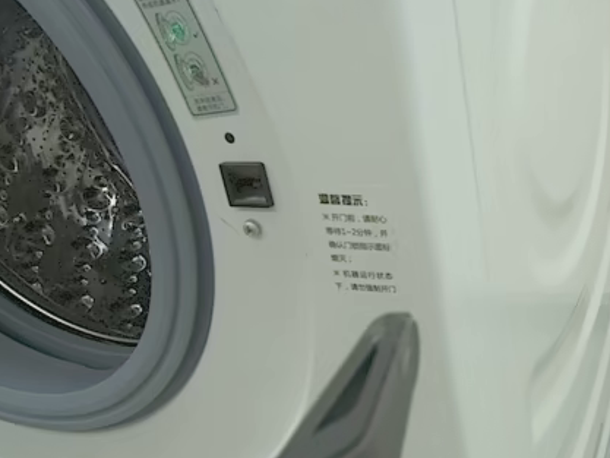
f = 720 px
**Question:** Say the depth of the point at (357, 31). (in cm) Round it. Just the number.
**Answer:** 27

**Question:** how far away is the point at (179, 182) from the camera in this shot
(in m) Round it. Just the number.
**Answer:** 0.36

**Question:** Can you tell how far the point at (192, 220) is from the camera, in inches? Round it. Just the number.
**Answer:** 14

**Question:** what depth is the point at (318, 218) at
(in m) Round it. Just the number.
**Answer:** 0.30

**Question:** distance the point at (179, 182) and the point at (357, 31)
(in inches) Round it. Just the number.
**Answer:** 5

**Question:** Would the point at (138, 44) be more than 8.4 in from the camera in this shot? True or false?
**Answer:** True.

